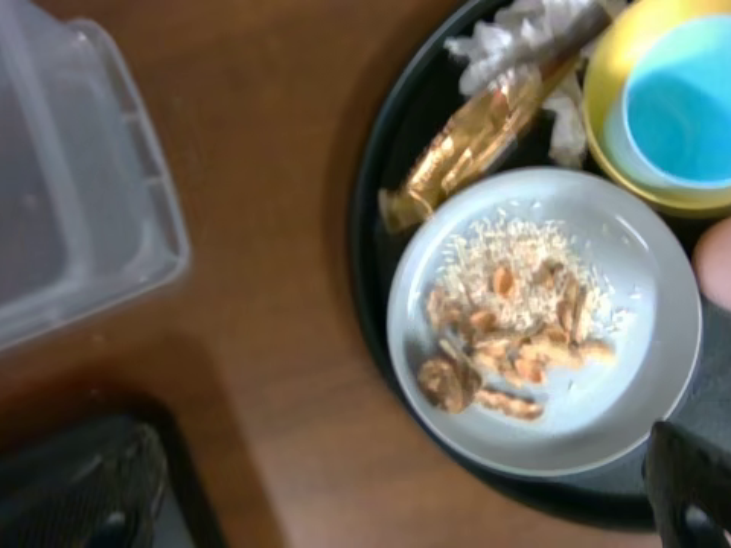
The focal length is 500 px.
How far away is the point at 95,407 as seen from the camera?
1.226ft

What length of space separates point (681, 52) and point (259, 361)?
12.04 inches

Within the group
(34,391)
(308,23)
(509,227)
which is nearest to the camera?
(509,227)

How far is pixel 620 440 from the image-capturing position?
0.941 ft

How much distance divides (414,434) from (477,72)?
0.772 feet

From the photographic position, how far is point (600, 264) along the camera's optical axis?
29.7 cm

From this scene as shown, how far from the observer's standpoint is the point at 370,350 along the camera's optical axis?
0.320m

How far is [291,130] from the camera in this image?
341 millimetres

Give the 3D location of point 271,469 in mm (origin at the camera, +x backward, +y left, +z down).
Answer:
(-350, 64, 136)

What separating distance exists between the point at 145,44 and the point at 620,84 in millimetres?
314

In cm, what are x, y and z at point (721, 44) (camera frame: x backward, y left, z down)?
(-21.2, -16.4, -10.6)

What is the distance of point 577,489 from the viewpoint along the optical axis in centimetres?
29.5

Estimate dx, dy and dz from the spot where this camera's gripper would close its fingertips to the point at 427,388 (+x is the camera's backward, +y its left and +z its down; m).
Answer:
(-0.215, -0.032, 0.039)

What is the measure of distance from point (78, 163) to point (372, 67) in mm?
214

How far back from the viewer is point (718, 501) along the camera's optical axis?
69 mm

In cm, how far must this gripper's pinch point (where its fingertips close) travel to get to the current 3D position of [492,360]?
22.2

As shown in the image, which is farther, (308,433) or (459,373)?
(308,433)

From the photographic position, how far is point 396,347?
311 millimetres

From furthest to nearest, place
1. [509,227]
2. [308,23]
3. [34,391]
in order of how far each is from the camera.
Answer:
[34,391], [308,23], [509,227]

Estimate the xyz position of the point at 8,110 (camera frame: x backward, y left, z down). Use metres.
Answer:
(-0.377, 0.255, -0.118)

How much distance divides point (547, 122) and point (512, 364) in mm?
155

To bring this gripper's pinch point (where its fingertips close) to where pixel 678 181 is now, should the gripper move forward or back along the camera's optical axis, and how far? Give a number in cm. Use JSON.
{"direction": "forward", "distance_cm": 12.1}

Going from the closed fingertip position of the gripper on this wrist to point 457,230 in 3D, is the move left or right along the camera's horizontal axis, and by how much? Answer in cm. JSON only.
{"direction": "right", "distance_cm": 5.0}

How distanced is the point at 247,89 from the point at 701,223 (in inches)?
12.16

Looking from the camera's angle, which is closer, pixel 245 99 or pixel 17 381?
pixel 245 99

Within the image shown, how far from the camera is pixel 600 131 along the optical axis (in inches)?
10.37
